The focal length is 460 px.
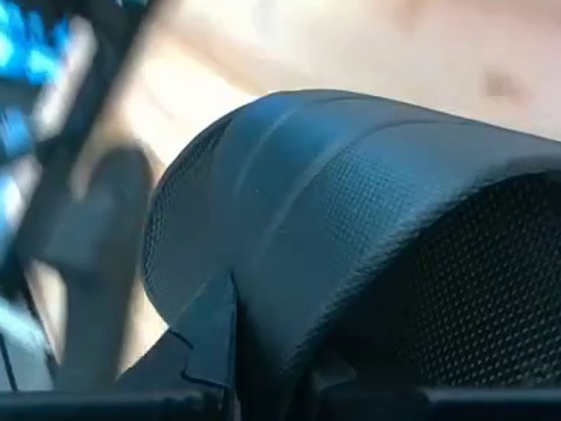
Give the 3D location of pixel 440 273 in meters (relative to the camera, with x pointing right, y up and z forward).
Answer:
(0.038, -0.015, 0.118)

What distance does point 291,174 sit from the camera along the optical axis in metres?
0.103

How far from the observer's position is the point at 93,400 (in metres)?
0.033

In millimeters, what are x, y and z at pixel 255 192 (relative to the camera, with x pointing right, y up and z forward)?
(-6, 4, 111)

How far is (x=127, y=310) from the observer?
416 mm

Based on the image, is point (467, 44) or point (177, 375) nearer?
point (177, 375)

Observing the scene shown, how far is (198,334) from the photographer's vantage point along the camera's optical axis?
0.239 ft

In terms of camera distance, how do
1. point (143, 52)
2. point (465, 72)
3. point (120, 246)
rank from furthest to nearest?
point (143, 52)
point (120, 246)
point (465, 72)

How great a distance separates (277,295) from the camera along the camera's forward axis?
0.085 meters

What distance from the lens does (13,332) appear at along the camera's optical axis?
526 millimetres

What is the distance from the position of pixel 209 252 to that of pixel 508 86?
205mm

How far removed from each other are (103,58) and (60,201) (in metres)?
0.186

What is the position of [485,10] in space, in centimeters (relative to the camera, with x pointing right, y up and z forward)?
(11.0, 10.9, 27.2)

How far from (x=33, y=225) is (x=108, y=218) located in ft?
0.802

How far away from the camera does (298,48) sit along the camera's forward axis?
351mm

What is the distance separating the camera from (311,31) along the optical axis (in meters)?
0.348

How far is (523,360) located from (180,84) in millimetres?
391

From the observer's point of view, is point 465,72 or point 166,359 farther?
point 465,72

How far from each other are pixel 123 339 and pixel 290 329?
0.378m

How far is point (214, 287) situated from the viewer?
0.094 m

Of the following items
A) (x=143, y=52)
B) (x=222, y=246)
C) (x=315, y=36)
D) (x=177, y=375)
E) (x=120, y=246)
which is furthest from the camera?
(x=143, y=52)

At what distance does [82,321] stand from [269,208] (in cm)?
38.1

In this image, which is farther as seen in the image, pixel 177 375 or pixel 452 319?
pixel 452 319
